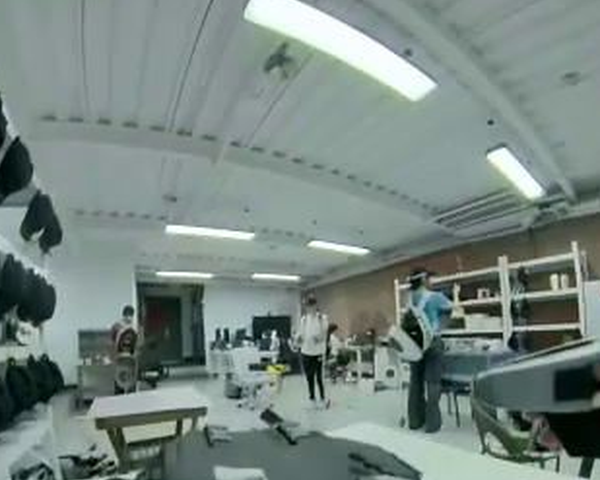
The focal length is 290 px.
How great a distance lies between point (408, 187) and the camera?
3.824 metres

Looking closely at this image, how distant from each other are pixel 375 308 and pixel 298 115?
3.657 m

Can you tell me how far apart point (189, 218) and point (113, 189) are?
1.202 m

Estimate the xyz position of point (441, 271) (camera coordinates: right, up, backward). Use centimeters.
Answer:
(227.8, -41.1, -444.4)

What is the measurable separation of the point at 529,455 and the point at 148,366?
18.255 ft

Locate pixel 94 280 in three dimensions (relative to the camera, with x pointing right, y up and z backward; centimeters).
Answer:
(-339.8, -48.3, -432.6)

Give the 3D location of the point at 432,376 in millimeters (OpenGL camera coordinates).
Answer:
(1284, -1244, -2418)

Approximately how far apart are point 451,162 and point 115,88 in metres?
3.275

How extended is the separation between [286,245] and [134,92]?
347.3 cm

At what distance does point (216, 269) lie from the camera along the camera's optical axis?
534.8 centimetres

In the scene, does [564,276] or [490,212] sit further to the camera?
[490,212]

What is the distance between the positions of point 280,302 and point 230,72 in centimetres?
413.8

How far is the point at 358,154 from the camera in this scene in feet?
10.447

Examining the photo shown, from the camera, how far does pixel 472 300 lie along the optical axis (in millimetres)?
3857

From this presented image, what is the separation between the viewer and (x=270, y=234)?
16.644 feet

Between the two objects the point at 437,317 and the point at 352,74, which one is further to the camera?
the point at 437,317

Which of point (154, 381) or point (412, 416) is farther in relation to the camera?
point (154, 381)

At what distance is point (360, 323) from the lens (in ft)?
17.202

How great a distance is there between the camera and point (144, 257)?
4.938 meters

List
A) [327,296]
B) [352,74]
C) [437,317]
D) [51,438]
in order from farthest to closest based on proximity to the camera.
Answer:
[327,296] → [437,317] → [352,74] → [51,438]

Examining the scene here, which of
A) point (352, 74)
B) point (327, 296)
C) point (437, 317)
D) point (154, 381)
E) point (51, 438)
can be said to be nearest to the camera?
point (51, 438)

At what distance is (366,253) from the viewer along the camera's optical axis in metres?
5.351

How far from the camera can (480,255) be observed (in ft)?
13.230
